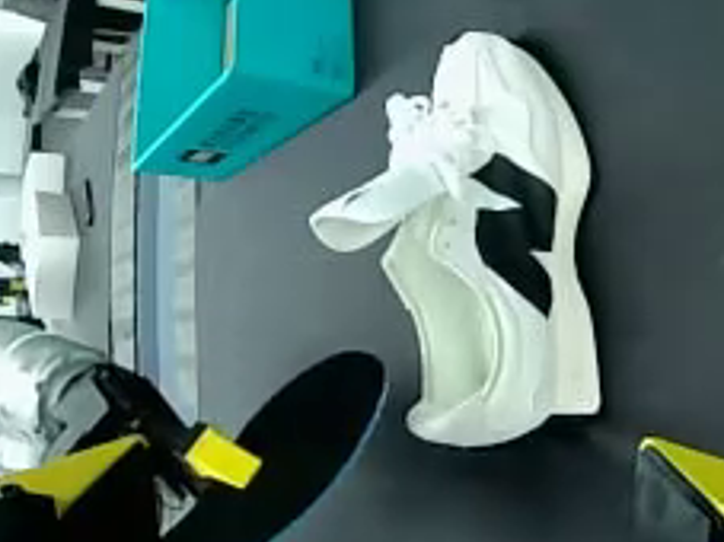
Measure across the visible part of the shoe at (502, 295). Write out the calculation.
True size ≈ 23.5 cm
Endpoints: (408, 99), (559, 412)
Size in the image = √((559 − 408)² + (412 − 99)²) = 348 px
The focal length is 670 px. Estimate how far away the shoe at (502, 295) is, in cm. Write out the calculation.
Distance from the camera = focal length × true size / size in the image = 670 × 23.5 / 348 = 45.2 cm
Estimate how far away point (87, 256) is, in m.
1.858
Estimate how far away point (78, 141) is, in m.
2.164
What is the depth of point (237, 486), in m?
0.362
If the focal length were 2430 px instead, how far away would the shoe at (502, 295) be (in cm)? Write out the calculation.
Distance from the camera = focal length × true size / size in the image = 2430 × 23.5 / 348 = 164.1 cm
